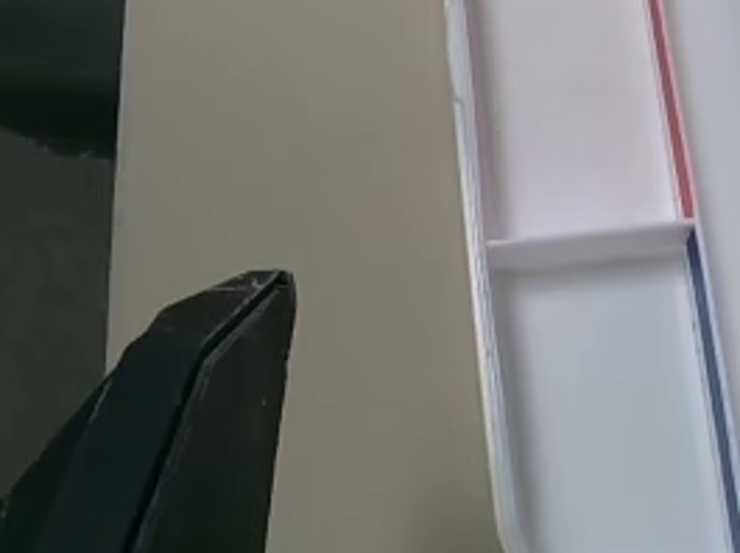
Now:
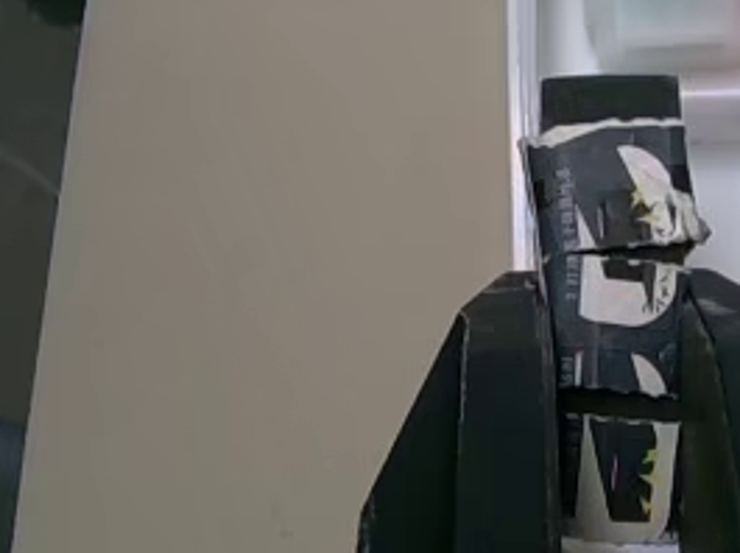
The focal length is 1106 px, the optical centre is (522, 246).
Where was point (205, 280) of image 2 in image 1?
hidden
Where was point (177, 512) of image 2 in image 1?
out of view
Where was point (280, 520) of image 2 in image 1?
out of view
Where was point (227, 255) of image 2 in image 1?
hidden
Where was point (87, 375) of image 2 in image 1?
hidden
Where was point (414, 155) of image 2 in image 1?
[396, 294]
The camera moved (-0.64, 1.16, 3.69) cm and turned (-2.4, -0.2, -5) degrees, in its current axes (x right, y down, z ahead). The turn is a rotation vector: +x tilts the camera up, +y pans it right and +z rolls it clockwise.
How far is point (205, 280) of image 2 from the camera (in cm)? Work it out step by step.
Match in image 1: hidden, so can't triangulate
Estimated depth ≈ 15.8 cm
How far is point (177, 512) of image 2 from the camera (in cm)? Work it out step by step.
Match in image 1: out of view, so can't triangulate
Estimated depth ≈ 14.9 cm
